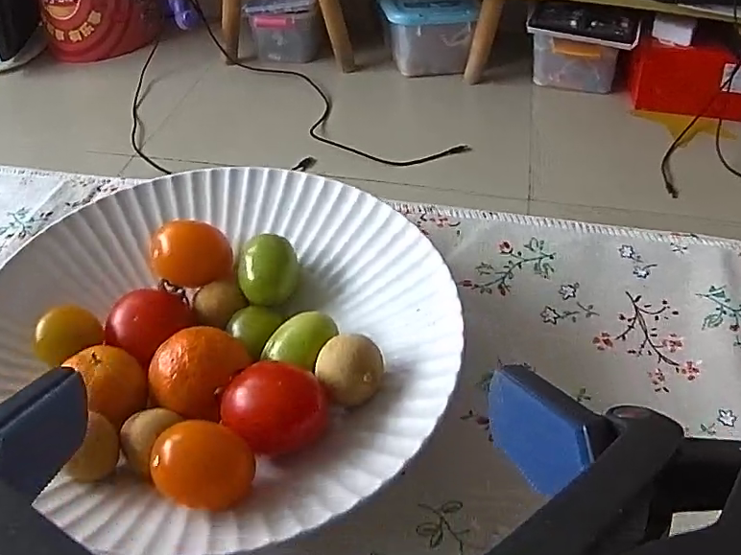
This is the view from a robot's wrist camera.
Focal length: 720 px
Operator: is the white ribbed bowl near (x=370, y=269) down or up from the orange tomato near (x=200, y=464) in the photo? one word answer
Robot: up
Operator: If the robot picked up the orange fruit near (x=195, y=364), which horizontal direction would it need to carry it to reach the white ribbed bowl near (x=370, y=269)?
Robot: right
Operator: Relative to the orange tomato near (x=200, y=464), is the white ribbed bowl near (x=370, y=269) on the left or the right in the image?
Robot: right
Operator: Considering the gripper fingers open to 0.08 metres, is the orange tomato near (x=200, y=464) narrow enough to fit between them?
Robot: Yes
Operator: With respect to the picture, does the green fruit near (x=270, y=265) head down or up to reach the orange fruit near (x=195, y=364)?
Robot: down
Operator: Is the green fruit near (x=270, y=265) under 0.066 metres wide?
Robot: Yes
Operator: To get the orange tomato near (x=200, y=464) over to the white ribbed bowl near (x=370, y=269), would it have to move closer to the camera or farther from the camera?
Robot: farther
